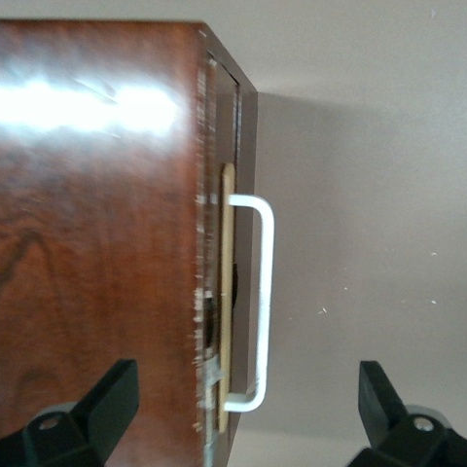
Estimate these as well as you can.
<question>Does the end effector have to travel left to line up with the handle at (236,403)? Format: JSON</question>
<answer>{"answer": true}</answer>
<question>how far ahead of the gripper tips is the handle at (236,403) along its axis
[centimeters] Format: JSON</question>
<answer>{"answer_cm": 12.2}</answer>
